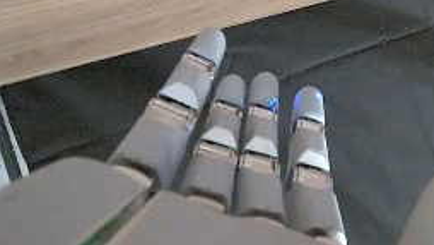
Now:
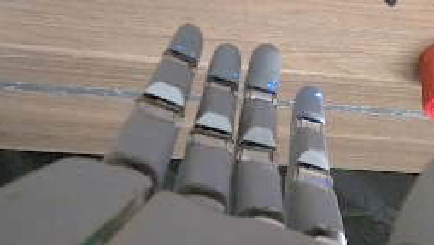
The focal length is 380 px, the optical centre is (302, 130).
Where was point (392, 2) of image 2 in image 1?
out of view
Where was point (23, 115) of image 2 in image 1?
[50, 17]
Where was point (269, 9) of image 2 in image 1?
out of view
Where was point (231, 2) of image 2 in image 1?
out of view
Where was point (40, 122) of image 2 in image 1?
[69, 22]
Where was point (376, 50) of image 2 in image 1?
out of view
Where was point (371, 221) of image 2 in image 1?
out of view
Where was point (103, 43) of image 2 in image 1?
out of view
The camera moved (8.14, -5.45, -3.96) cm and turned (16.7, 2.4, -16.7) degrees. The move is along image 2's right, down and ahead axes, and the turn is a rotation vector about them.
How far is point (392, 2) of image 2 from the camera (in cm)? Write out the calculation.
Same point in image 1: out of view, so can't triangulate
Depth: about 24.8 cm
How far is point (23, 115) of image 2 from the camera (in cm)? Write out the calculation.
Same point in image 1: (50, 17)
Lens distortion: small, but non-square pixels can throw off triangulation
Depth: about 48.8 cm
